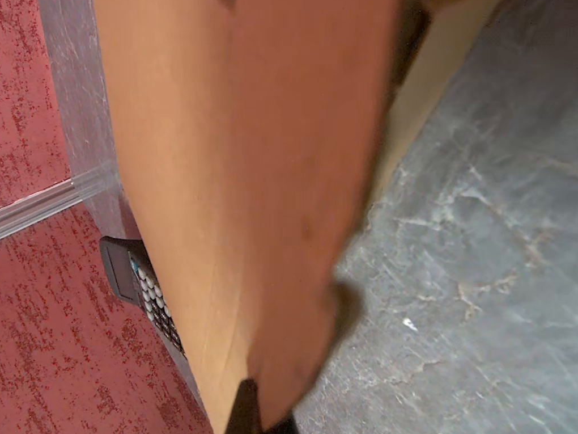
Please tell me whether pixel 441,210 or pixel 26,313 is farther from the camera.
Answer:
Pixel 26,313 is further.
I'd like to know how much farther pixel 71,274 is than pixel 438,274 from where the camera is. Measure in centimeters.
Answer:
That's about 53.2 centimeters.
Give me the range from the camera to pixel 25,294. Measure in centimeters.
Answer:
Roughly 63.8 centimeters from the viewpoint.
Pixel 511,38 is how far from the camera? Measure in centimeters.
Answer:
Roughly 9.3 centimeters from the viewpoint.
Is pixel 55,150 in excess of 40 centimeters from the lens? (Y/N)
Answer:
Y
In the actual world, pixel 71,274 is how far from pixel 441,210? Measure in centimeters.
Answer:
About 71.1 centimeters apart.
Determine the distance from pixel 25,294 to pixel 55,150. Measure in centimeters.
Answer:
They're about 23.8 centimeters apart.
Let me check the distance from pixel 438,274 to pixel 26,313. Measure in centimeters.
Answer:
About 70.6 centimeters.
